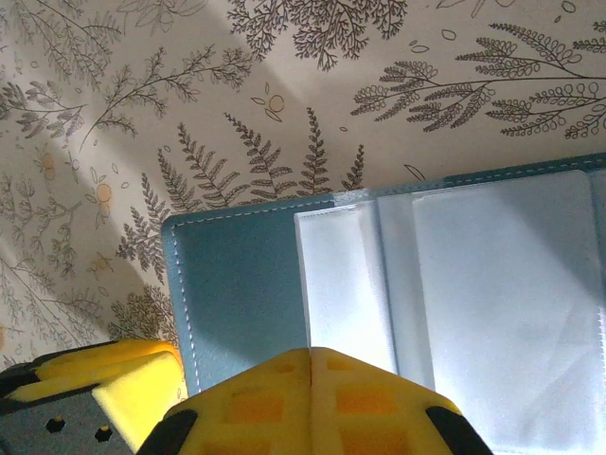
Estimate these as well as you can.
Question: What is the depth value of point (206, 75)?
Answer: Roughly 0.175m from the viewpoint.

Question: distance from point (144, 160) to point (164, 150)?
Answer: The distance is about 0.016m.

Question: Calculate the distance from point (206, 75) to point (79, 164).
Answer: 0.110m

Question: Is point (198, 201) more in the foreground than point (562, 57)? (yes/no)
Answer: no

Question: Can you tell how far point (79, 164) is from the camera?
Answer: Estimated at 0.225m.

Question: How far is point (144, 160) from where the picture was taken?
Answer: Roughly 0.200m.

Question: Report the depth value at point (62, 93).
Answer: Looks like 0.225m.

